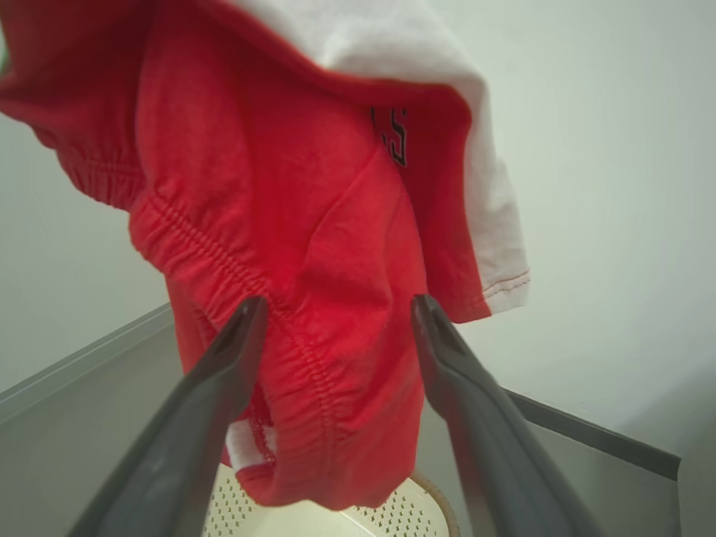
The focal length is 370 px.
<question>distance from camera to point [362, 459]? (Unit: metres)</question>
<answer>Point [362, 459] sits about 0.134 m away.</answer>
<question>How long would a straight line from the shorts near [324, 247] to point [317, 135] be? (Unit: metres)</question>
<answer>Just about 0.035 m.</answer>
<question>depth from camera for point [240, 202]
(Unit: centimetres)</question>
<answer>11.6 cm.</answer>
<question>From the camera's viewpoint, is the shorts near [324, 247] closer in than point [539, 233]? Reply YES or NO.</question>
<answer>YES.</answer>
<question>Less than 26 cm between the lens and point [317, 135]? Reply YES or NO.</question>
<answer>YES.</answer>
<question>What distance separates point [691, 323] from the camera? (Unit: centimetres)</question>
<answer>Depth: 44.7 cm.</answer>
